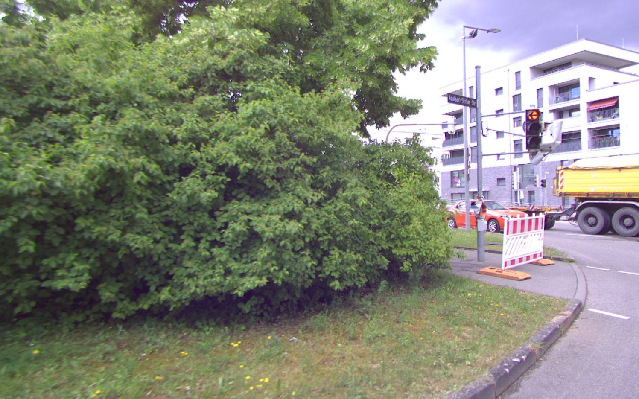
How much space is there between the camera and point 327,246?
498 cm

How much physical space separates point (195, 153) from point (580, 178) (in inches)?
690

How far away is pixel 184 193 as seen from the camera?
436 cm

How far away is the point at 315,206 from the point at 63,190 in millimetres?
2833

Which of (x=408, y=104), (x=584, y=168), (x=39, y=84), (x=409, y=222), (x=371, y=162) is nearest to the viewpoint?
(x=39, y=84)

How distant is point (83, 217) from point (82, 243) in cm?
24

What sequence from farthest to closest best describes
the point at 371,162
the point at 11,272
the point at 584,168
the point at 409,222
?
the point at 584,168 > the point at 371,162 > the point at 409,222 > the point at 11,272

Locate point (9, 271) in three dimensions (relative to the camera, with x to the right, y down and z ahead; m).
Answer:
(-2.95, 0.66, 4.04)

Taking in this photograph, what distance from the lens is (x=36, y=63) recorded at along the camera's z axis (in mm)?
4491

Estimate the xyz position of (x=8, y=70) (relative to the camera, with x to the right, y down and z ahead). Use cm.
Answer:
(-341, -136, 462)

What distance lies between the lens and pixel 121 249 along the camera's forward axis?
164 inches

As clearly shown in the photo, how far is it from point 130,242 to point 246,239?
48.4 inches

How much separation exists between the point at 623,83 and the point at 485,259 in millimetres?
46083

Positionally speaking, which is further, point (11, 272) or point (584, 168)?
point (584, 168)

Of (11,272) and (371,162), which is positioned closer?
(11,272)

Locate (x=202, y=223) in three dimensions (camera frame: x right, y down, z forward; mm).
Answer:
(-1307, 261, 4717)

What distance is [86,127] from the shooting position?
401 cm

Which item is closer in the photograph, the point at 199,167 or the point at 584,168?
the point at 199,167

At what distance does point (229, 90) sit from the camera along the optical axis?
5.96m

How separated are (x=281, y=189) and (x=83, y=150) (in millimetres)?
2156

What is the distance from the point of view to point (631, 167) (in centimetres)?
1561

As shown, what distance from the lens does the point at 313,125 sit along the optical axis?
5.46 metres

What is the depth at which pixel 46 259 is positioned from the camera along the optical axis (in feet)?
12.9
